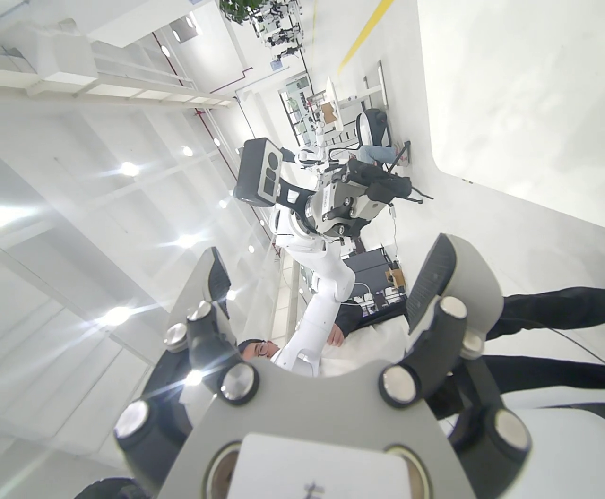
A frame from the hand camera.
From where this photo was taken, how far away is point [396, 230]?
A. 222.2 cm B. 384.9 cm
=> B
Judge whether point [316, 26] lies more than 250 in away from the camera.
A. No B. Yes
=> A
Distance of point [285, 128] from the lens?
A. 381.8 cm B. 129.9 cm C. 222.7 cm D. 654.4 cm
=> D
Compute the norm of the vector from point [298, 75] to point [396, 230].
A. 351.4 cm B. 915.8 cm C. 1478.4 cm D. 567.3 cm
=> D
